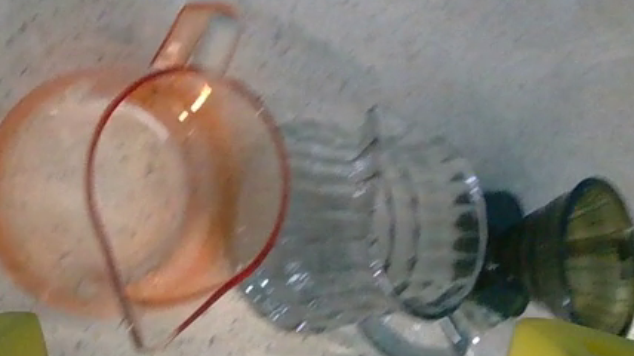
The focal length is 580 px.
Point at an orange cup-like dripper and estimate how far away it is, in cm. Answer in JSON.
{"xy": [134, 193], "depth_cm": 26.4}
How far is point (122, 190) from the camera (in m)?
0.261
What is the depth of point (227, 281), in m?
0.281
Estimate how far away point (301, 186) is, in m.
0.252
